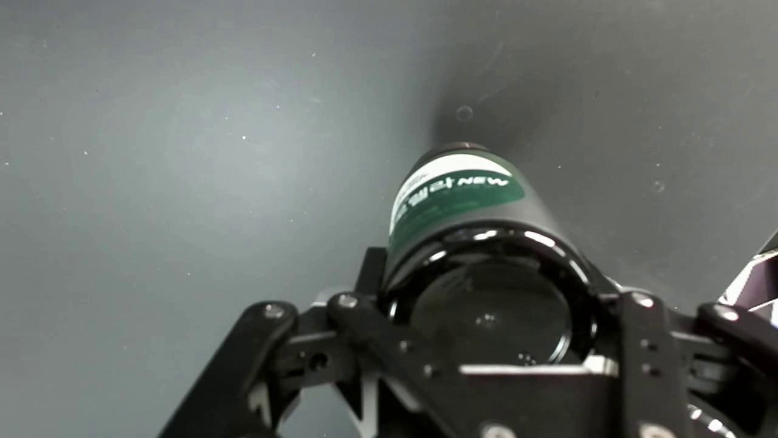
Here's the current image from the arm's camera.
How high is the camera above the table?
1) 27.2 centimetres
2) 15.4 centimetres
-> 1
